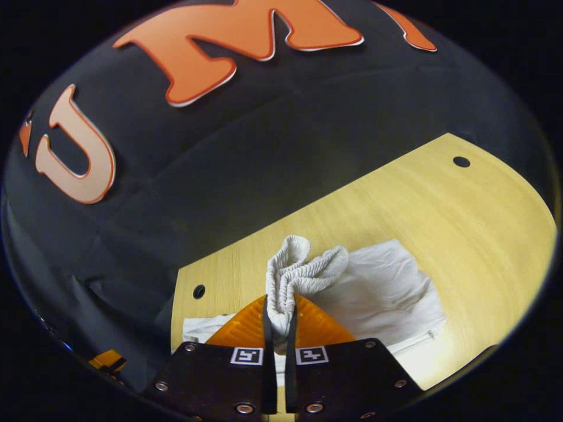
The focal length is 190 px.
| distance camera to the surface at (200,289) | 17.7 inches. |
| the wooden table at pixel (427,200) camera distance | 12.3 inches. |
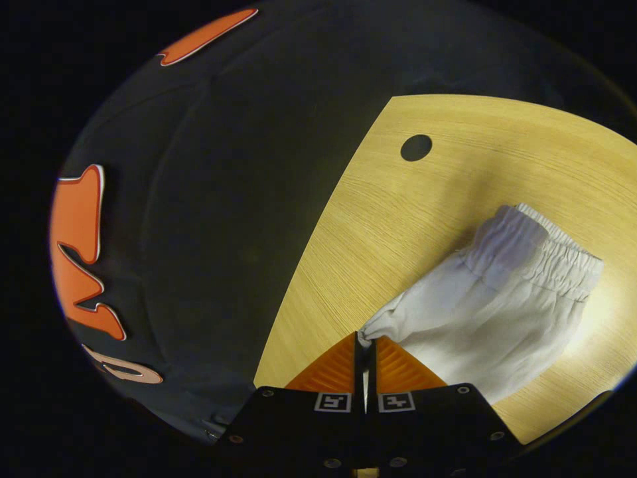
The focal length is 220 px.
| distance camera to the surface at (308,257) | 16.8 inches. |
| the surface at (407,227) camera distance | 10.1 inches. |
